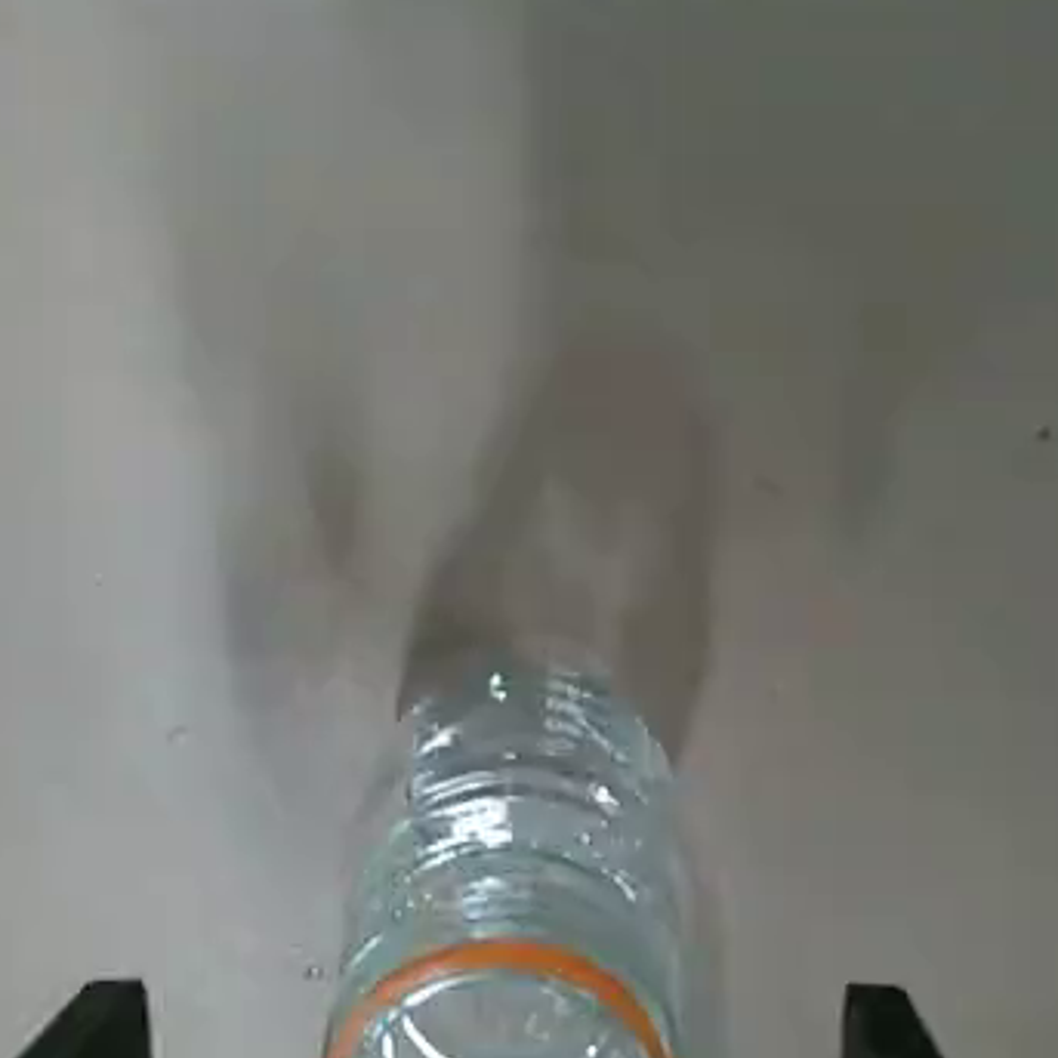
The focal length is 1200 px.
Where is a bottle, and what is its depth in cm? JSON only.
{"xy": [504, 1028], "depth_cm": 15.3}
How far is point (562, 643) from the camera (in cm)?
22.6
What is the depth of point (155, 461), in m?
0.218
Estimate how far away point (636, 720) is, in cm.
23.0
